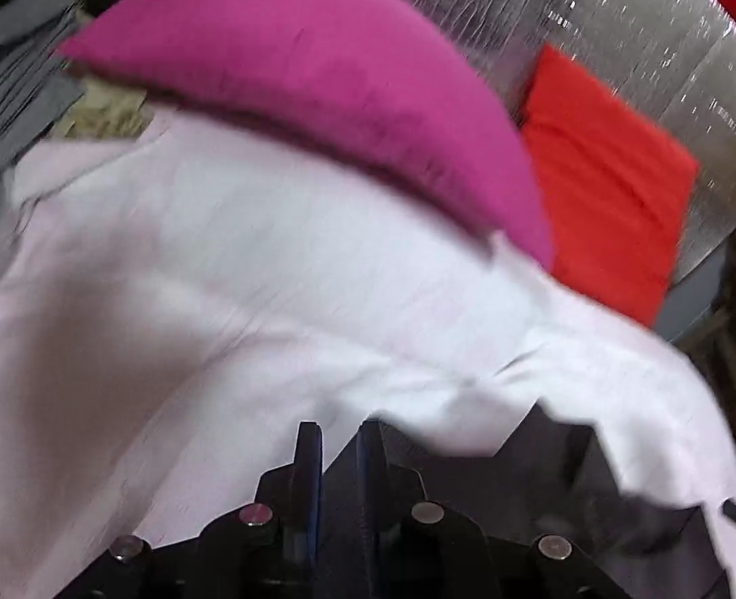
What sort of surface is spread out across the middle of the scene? It is a pale, whitish-pink fabric surface, rather like a sheet or a blanket.
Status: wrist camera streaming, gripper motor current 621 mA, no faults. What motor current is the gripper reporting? The gripper motor current is reported as 621 mA.
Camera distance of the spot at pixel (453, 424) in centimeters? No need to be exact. 31 cm
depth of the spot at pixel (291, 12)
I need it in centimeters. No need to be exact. 22 cm
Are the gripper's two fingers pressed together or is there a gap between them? There is a narrow gap between the two fingers.
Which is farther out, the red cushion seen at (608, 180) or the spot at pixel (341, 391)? the red cushion seen at (608, 180)
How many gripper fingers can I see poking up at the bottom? Two gripper fingers can be seen.
